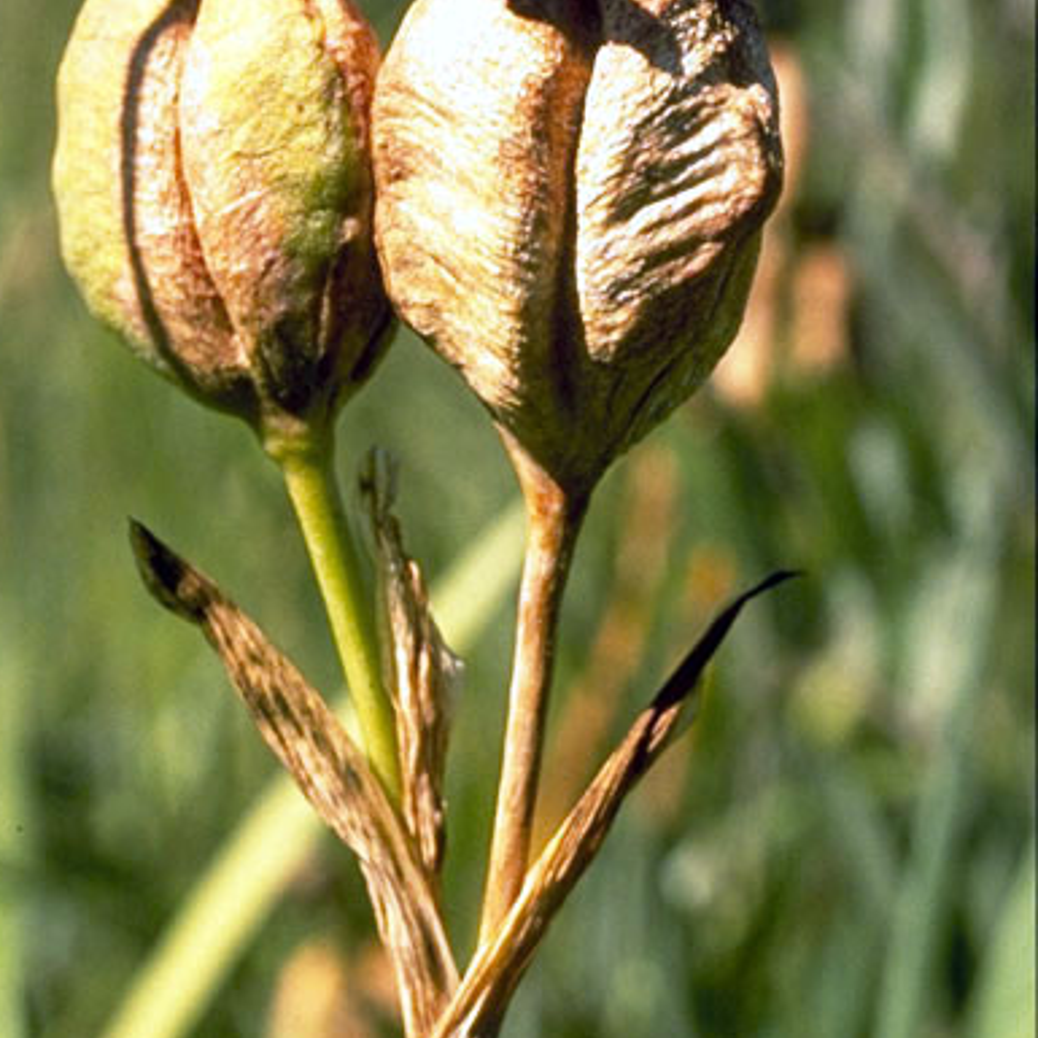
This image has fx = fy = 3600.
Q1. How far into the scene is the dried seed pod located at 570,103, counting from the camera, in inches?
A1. 7.8 in.

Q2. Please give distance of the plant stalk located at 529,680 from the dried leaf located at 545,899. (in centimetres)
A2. 1.2 cm.

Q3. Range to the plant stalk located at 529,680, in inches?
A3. 8.1 in.

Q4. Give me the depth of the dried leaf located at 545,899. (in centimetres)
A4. 20.5 cm.

